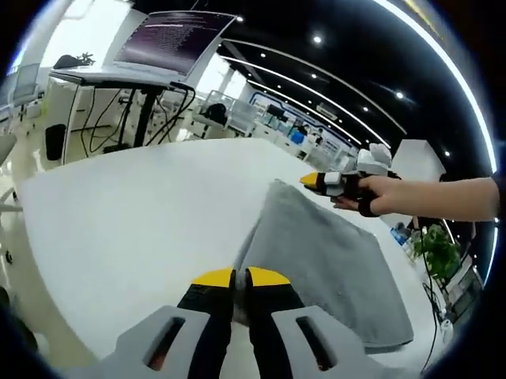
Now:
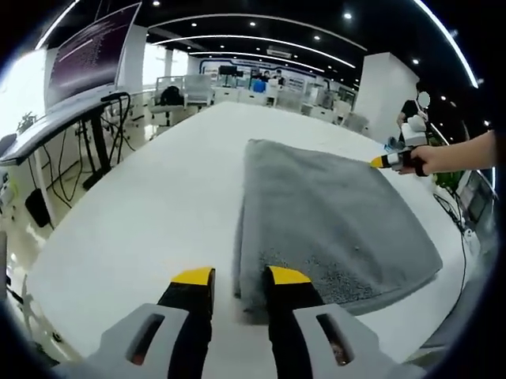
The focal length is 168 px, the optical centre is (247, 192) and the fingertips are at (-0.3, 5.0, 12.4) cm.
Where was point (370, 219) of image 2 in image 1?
[356, 278]
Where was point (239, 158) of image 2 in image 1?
[262, 190]
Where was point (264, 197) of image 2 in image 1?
[277, 226]
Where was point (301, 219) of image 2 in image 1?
[301, 254]
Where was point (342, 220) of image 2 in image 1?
[333, 268]
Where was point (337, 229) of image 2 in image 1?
[327, 273]
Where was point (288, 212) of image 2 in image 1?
[291, 245]
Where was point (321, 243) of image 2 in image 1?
[311, 278]
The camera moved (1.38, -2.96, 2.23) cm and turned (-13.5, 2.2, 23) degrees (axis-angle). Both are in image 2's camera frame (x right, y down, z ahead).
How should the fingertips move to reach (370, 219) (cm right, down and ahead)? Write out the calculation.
Match in image 1: (356, 278)
Lens distortion: too large to triangulate
Depth by eye ≈ 20.2 cm
Right of the camera ≈ 18.7 cm
Down from the camera ≈ 4.1 cm
Offset = (right, down, depth) - fingertips = (18.7, 4.1, 20.2) - (-0.3, 5.0, 12.4) = (19.0, -0.9, 7.8) cm
Between the fingers? no
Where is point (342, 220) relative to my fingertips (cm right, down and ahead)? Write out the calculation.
Match in image 1: (333, 268)
Lens distortion: too large to triangulate
Depth by eye ≈ 19.1 cm
Right of the camera ≈ 12.5 cm
Down from the camera ≈ 3.7 cm
Offset = (right, down, depth) - fingertips = (12.5, 3.7, 19.1) - (-0.3, 5.0, 12.4) = (12.8, -1.3, 6.7) cm
Between the fingers? no
